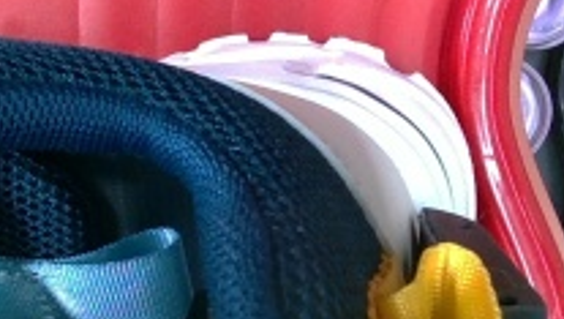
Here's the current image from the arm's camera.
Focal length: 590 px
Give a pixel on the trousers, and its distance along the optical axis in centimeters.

Not visible

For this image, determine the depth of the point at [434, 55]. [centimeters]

14.6

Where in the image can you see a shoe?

[58, 167]

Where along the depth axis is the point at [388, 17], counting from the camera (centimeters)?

14.6

